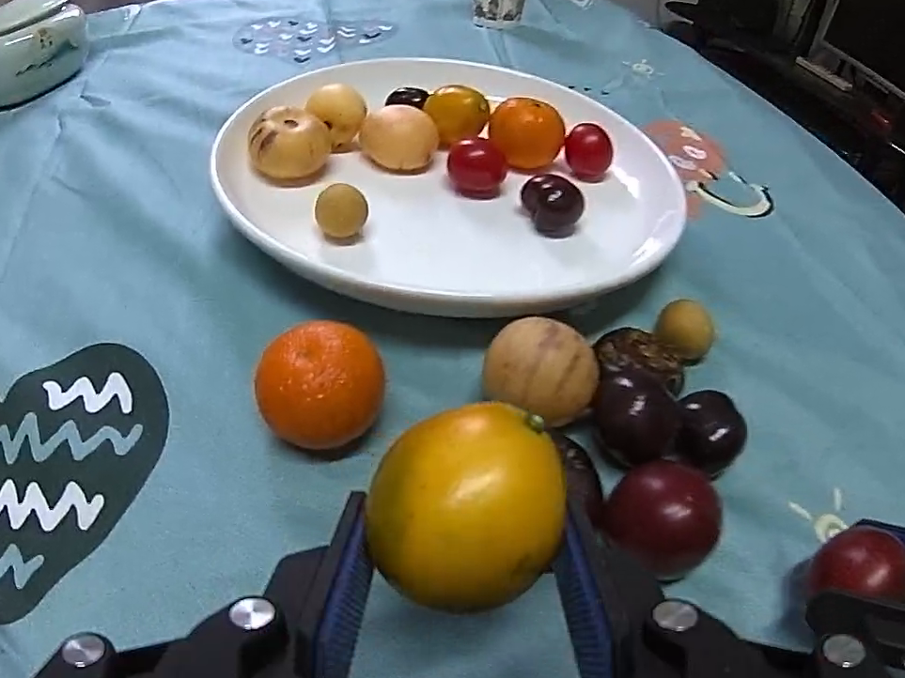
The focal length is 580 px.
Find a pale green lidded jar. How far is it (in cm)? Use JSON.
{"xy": [25, 50], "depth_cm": 34.5}
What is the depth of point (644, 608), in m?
0.082
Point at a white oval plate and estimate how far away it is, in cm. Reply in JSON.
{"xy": [462, 261], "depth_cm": 27.0}
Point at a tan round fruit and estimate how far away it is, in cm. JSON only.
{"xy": [539, 371], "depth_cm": 19.6}
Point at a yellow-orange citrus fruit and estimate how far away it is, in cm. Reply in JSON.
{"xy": [467, 505], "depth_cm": 9.3}
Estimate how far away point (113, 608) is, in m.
0.145
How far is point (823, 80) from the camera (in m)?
0.969
